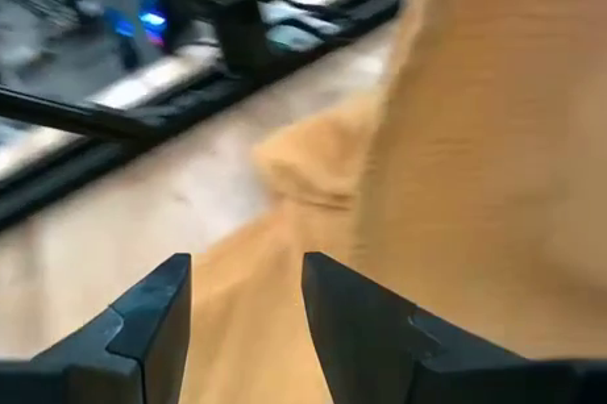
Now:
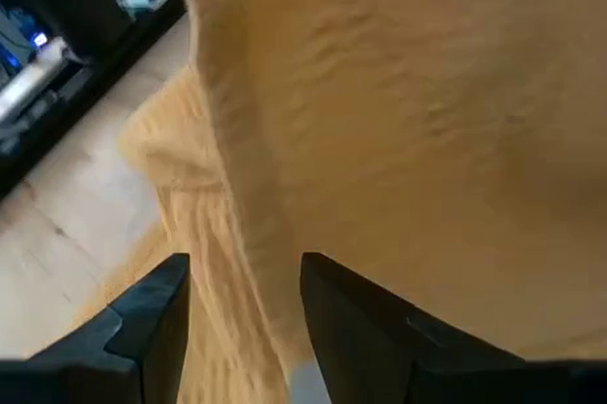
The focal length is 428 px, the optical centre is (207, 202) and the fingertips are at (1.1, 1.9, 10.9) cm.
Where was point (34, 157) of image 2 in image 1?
[166, 135]
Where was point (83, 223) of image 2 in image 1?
[203, 198]
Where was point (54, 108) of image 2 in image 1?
[200, 105]
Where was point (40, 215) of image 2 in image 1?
[166, 181]
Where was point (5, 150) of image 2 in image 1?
[151, 124]
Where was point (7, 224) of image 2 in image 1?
[137, 179]
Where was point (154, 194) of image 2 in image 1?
[270, 195]
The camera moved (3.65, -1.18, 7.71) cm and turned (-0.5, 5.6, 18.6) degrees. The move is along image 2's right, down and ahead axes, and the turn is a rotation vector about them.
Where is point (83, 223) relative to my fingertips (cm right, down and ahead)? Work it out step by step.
Match in image 1: (203, 198)
Lens distortion: small
Corrected for the turn = (203, 198) rotated by (0.5, -5.6, -18.6) degrees = (160, 203)
Parallax in x = 160 - 83 = 77 px
Pixels from centre = 160 - 207 = -47 px
Depth = (focal length * move right - pixels from centre * move ahead) / parallax = (428 * 3.65 - (-47) * 7.71) / 77 = (1562.2 - (-362.37)) / 77 = 1924.57 / 77 = 25.0 cm
Right of the camera = (x - centre x) * depth / focal length = (83 - 207) * 25.0 / 428 = -7.2 cm
Down from the camera = (y - centre y) * depth / focal length = (223 - 202) * 25.0 / 428 = 1.2 cm
Offset = (right, down, depth) - fingertips = (-7.2, 1.2, 25.0) - (1.1, 1.9, 10.9) = (-8.3, -0.7, 14.1) cm
If I closed now, would that point be between the fingertips? no
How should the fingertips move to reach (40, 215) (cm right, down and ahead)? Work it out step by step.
Match in image 1: (166, 181)
Lens distortion: small
Corrected for the turn = (166, 181) rotated by (0.5, -5.6, -18.6) degrees = (119, 198)
Parallax in x = 119 - 40 = 79 px
Pixels from centre = 119 - 207 = -88 px
Depth = (focal length * move right - pixels from centre * move ahead) / parallax = (428 * 3.65 - (-88) * 7.71) / 79 = (1562.2 - (-678.48)) / 79 = 2240.68 / 79 = 28.4 cm
Right of the camera = (x - centre x) * depth / focal length = (40 - 207) * 28.4 / 428 = -11.1 cm
Down from the camera = (y - centre y) * depth / focal length = (215 - 202) * 28.4 / 428 = 0.9 cm
Offset = (right, down, depth) - fingertips = (-11.1, 0.9, 28.4) - (1.1, 1.9, 10.9) = (-12.2, -1.0, 17.5) cm
If I closed now, would that point be between the fingertips? no
